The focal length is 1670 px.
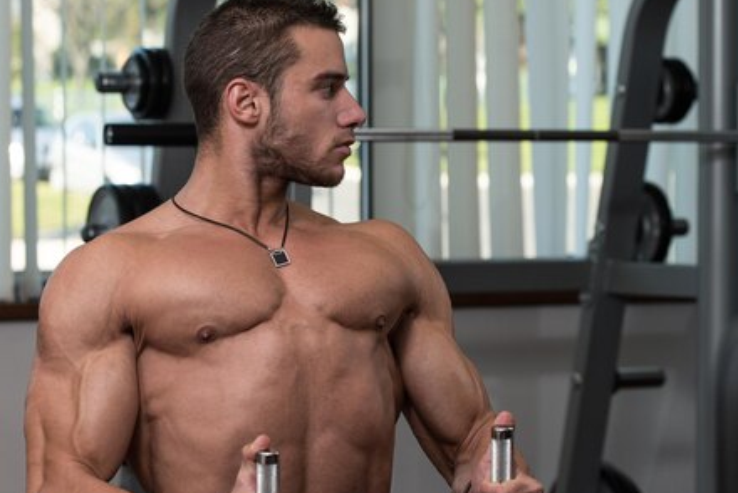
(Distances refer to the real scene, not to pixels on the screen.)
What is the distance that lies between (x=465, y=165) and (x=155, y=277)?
1987 mm

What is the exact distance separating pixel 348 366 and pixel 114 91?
1175 millimetres

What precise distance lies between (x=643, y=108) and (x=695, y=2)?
2.03 ft

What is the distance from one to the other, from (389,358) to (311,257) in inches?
5.4

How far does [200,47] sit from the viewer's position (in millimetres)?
1746

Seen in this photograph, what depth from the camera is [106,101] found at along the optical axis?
10.9 ft

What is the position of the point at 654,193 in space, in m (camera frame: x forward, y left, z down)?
(3.35, -0.57, -0.11)

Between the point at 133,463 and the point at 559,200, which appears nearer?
the point at 133,463

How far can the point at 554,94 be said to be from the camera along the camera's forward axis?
366 cm

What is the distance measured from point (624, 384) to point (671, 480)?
2.15 ft

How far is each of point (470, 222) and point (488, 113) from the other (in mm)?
239

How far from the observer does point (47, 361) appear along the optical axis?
5.27 ft

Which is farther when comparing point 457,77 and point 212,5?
point 457,77

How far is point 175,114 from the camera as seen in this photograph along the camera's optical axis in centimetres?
278

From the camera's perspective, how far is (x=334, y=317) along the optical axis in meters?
1.72

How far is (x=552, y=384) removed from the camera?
146 inches

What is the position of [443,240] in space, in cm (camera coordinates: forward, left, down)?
(359, -16, -1)

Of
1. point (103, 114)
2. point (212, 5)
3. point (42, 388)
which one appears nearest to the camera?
point (42, 388)

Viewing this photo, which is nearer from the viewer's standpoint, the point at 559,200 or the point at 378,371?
the point at 378,371

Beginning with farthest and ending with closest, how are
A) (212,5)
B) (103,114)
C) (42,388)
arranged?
(103,114)
(212,5)
(42,388)

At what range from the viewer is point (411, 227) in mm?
3564

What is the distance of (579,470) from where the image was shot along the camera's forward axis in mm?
3288

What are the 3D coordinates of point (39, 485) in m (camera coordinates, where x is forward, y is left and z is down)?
(1.54, 0.31, 0.22)
